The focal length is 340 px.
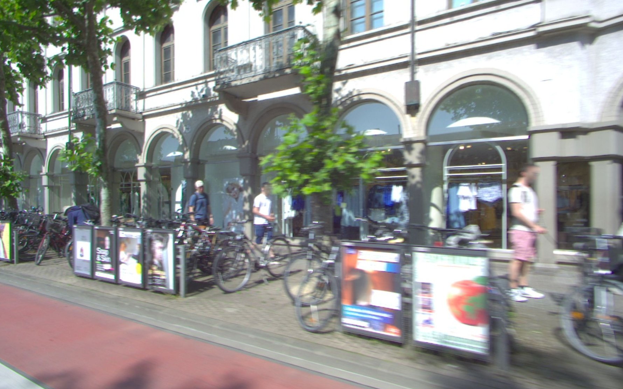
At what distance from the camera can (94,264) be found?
20.2 ft

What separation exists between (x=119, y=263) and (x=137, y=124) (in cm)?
825

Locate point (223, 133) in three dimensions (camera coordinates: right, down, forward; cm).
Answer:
(-300, -199, 1163)

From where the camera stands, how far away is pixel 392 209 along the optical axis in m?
9.38

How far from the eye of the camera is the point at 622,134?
655 cm

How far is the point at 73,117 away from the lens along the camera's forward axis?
15.3 metres

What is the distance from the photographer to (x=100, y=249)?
612cm

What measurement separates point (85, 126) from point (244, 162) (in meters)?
8.99

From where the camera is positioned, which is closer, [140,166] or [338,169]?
[338,169]

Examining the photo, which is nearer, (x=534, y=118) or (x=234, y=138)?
(x=534, y=118)

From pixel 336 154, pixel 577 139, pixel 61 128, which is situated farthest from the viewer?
pixel 61 128

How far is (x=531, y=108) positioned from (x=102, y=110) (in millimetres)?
9556

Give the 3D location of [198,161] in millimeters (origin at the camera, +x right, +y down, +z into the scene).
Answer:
(-3849, -1089, 11608)

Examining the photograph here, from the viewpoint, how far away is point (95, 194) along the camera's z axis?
58.6ft

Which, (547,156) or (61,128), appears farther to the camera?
(61,128)

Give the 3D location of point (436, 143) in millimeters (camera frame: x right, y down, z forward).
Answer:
(2838, -1119, 7914)

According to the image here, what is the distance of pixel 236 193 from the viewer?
39.6ft

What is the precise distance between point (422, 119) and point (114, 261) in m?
6.81

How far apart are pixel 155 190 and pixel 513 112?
467 inches

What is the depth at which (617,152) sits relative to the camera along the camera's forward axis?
6400 millimetres

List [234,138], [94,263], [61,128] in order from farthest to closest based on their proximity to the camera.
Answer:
[61,128] → [234,138] → [94,263]

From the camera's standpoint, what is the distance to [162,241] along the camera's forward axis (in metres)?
5.24

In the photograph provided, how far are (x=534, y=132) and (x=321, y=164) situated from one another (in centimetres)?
455
